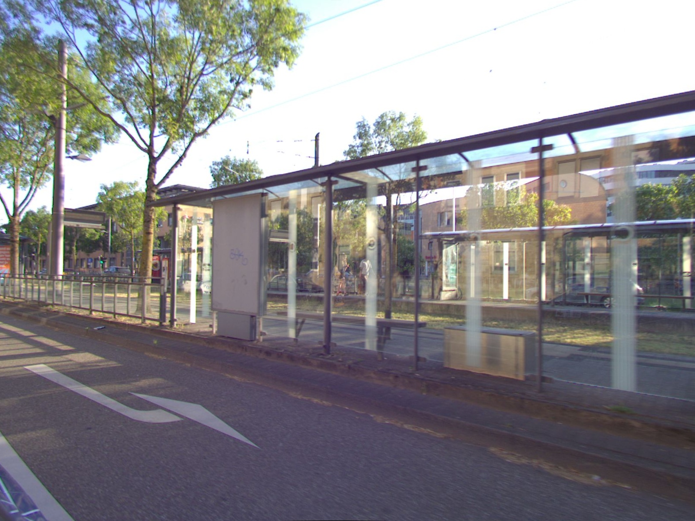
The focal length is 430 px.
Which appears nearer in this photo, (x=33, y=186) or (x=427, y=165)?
(x=427, y=165)

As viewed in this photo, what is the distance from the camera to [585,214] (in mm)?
66634

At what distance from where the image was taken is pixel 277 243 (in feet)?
181

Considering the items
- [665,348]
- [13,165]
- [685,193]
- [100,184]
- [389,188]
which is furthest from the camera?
[100,184]

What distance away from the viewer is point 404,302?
1577 cm

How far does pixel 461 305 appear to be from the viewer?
1437 centimetres

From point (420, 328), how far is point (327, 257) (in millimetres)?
6053

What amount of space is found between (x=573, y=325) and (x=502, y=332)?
2927 mm

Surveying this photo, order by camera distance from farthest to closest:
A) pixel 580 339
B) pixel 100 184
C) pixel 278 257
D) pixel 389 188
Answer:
pixel 278 257 > pixel 100 184 > pixel 580 339 > pixel 389 188

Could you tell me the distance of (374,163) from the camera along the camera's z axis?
524 cm

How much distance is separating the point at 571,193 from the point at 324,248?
6732cm

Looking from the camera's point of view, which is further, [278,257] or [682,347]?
[278,257]

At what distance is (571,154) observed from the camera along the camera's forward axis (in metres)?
5.24

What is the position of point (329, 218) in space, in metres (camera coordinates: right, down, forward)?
(-0.23, -0.53, 5.65)

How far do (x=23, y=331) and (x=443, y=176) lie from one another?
1005cm

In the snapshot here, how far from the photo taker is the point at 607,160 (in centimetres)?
499

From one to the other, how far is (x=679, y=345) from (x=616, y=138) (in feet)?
22.9

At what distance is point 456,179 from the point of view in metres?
6.24

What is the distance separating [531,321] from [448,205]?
2369 inches

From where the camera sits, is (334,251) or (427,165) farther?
(334,251)

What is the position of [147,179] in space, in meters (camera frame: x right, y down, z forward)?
(-4.87, -1.93, 10.49)

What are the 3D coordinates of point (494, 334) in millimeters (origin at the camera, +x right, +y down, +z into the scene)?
(3337, 1615, 9889)

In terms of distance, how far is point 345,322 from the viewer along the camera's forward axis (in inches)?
474
